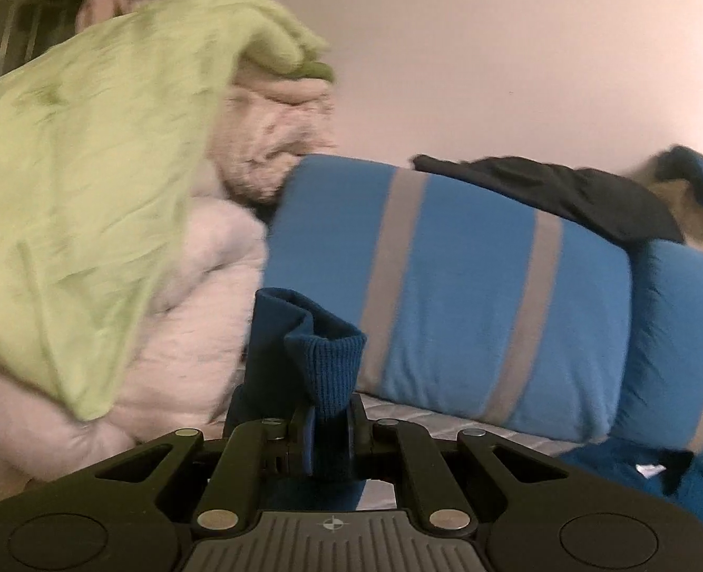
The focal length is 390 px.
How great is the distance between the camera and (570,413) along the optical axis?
1.472 ft

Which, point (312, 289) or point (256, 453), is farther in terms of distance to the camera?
point (312, 289)

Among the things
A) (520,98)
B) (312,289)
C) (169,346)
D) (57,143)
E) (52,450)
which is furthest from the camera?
(520,98)

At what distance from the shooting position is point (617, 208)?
496mm

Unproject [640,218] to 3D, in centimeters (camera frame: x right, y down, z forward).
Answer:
(45.5, -11.3, 47.7)

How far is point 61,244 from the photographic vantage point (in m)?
0.19

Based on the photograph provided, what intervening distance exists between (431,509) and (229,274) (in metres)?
0.42

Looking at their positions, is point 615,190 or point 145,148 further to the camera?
point 615,190

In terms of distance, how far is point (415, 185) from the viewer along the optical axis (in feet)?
1.63

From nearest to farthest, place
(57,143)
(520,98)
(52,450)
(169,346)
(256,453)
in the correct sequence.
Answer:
(256,453)
(57,143)
(52,450)
(169,346)
(520,98)

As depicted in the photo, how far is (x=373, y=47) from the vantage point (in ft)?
2.54

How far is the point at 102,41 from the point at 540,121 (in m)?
0.79

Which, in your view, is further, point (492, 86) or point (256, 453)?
point (492, 86)

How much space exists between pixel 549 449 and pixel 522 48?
0.78m

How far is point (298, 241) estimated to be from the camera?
499mm

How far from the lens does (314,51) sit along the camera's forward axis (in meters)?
0.64

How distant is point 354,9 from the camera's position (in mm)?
761

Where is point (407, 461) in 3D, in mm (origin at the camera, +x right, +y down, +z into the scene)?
(12, 38, 77)

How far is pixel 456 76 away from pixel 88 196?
2.546 ft

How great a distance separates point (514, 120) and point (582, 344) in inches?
20.11

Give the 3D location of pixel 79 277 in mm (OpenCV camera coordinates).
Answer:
(-171, -8, 201)

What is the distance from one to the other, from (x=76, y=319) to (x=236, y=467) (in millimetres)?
198

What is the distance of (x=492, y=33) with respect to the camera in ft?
2.24
